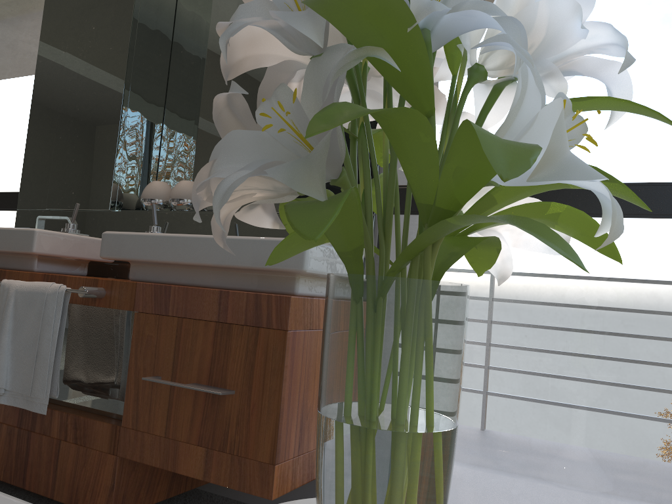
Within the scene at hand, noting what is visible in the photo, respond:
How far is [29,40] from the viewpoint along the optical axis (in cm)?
771

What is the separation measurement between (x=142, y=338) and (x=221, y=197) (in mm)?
1235

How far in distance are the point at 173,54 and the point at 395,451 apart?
8.20ft

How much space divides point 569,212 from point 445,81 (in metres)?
3.72

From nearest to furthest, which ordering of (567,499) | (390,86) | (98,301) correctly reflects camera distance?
(390,86) → (98,301) → (567,499)

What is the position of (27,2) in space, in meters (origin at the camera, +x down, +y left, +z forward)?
(-3.15, 3.99, 7.52)

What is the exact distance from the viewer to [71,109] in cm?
255

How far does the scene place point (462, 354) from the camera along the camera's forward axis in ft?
1.77

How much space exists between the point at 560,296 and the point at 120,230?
2806 mm

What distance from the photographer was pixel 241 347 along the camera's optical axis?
146 centimetres

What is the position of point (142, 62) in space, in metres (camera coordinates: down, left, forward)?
(-0.79, 0.83, 2.49)

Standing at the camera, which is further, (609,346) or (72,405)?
(609,346)

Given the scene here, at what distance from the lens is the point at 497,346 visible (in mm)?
6954

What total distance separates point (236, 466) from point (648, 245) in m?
3.31

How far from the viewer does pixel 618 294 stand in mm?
3750

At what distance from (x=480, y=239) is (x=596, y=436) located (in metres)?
3.48

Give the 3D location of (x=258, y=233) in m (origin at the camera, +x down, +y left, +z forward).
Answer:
(-0.05, 0.27, 2.04)

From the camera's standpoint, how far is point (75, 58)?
257 cm

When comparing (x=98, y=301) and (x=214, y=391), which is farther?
(x=98, y=301)

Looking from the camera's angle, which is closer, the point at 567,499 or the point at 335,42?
the point at 335,42

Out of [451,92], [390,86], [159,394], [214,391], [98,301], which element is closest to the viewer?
[390,86]

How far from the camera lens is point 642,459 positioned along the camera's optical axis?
6165mm

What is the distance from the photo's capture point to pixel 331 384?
0.53 metres
